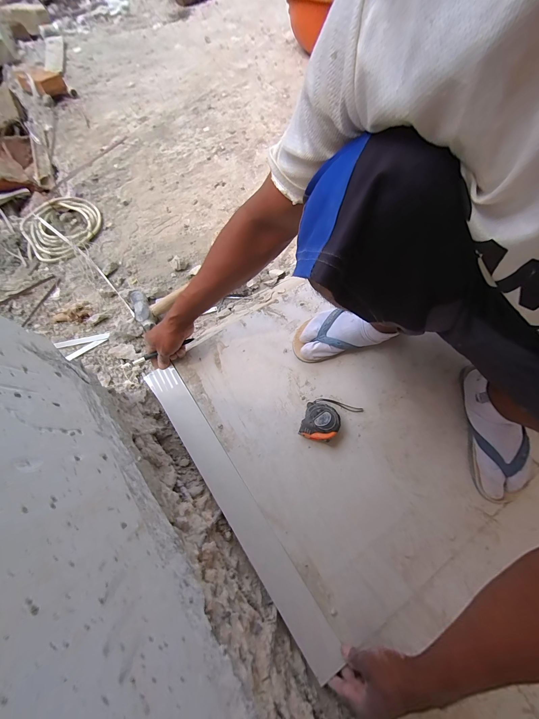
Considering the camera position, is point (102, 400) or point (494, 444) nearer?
point (102, 400)

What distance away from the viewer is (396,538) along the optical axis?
0.49 meters

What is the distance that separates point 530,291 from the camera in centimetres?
18.5

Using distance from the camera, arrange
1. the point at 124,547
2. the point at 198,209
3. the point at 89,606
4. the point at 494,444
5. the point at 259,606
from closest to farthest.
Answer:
the point at 89,606 < the point at 124,547 < the point at 259,606 < the point at 494,444 < the point at 198,209

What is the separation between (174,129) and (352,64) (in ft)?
4.05

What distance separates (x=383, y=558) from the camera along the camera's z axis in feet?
1.56

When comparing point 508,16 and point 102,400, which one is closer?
point 508,16

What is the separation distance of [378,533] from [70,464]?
504mm

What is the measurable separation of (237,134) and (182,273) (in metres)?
0.70

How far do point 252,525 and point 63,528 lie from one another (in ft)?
1.17

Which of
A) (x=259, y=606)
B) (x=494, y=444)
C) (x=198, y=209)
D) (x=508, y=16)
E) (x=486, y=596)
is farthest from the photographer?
(x=198, y=209)

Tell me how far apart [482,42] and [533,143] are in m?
0.05

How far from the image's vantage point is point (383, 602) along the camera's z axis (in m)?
0.46

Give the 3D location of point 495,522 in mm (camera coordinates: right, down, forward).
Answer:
(416, 299, 497)

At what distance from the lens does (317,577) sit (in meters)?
0.46

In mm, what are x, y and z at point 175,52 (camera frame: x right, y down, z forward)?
(-481, -1570, 1382)

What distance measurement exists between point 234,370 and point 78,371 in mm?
287

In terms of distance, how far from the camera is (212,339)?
23.61 inches

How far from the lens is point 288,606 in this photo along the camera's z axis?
447 mm

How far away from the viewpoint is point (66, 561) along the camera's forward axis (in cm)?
16.8

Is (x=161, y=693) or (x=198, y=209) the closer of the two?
(x=161, y=693)

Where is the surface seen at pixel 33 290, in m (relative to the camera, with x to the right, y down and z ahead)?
(-0.638, -0.186, 0.730)

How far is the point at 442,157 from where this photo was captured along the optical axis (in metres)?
0.16
